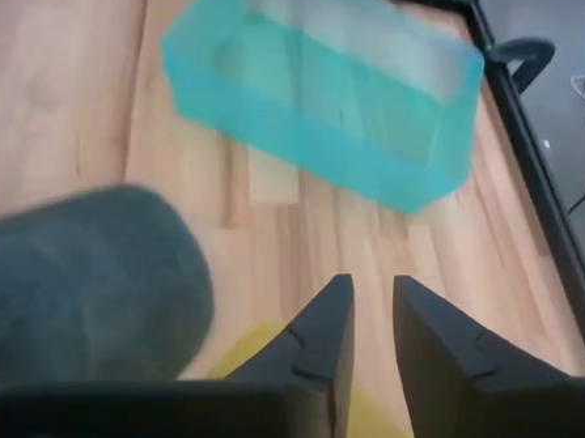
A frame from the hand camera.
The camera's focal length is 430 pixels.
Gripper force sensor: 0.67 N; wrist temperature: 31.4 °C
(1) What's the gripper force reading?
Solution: 0.67 N
(2) Can you tell how far the spot at pixel (13, 238) is from the camera (millimeters)? Roughly is fine.
Solution: 248 millimeters
(3) Estimate depth: the point at (54, 297). In millimeters, please. Roughly is fine.
Solution: 233 millimeters
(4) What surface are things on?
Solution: A light wooden tabletop
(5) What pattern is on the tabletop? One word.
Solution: Woodgrain
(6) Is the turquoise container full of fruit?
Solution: No, it isn't.
